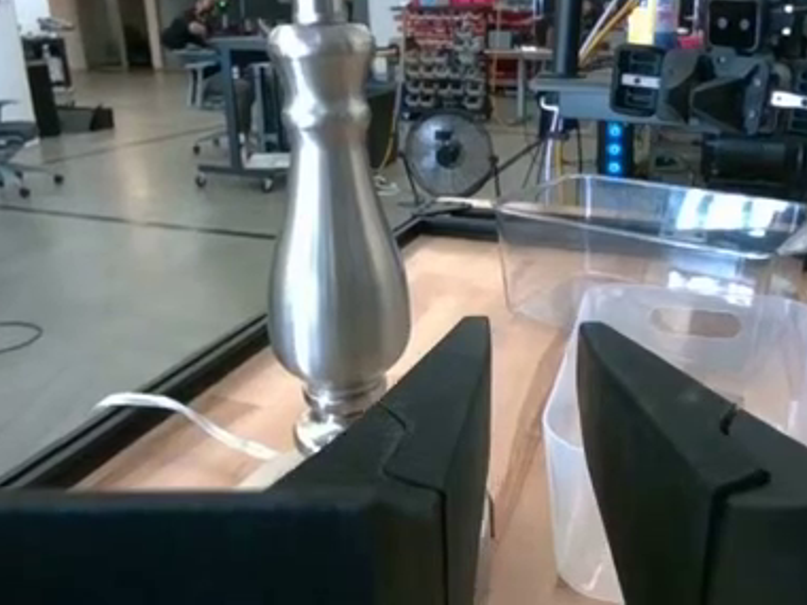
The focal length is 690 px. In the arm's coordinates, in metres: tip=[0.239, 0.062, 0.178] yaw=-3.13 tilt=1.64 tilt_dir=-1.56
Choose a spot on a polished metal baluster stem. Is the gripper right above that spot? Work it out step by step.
Polished metal baluster stem: pixel (334, 249)
Spot straight below the gripper: below the image
Error right in the image ≈ -0.064 m
Error up in the image ≈ 0.154 m
Image right, in the arm's axes = (cos(yaw), sin(yaw)) = (cos(-3.13), sin(-3.13)) = (-1.000, -0.012)
Image up, in the arm's axes = (-sin(yaw), cos(yaw)) = (0.012, -1.000)
Move = error right × image right + error up × image up = -0.064 × (-1.000, -0.012) + 0.154 × (0.012, -1.000) = (0.066, -0.153) m
Target = tip + move = (0.239, 0.062) + (0.066, -0.153) = (0.305, -0.091) m
Length of the move = √(0.066² + (-0.153)²) = 0.167 m
Lined up (within 0.02 m)? 0.167 ≥ 0.02, so no
